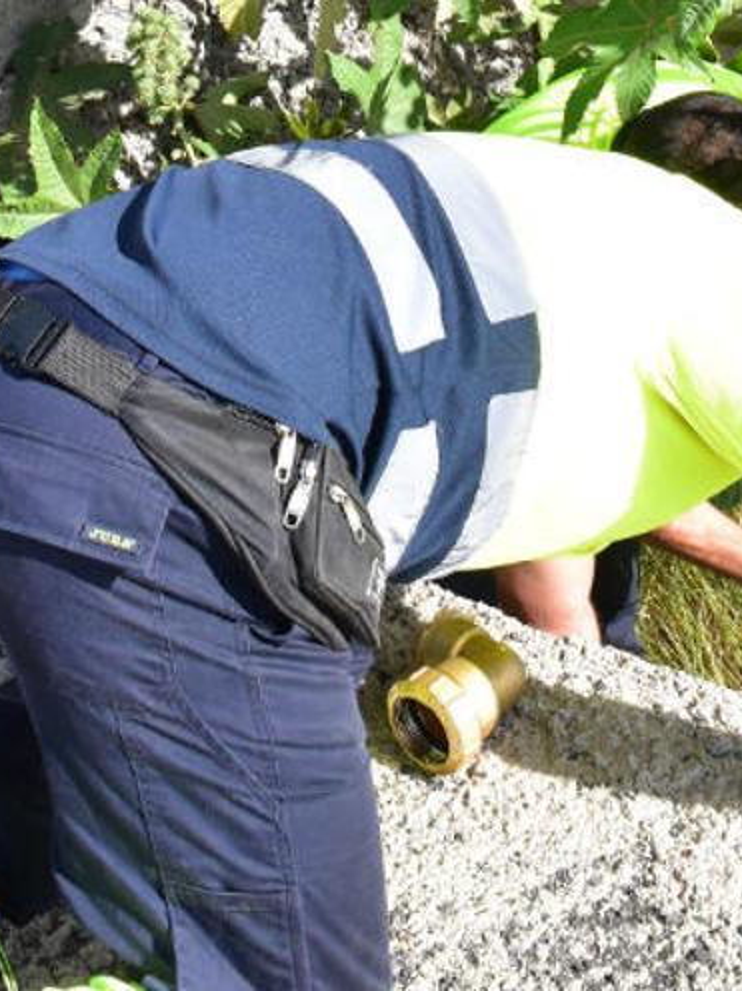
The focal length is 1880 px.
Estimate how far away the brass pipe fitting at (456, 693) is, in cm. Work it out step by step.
Edges: (490, 633), (405, 761)
True size ~ 19.0 cm
Apparent size = sqrt((490 - 405)**2 + (761 - 633)**2) = 154 px
Distance from the camera = focal length * true size / apparent size = 1880 * 19.0 / 154 = 231.9 cm
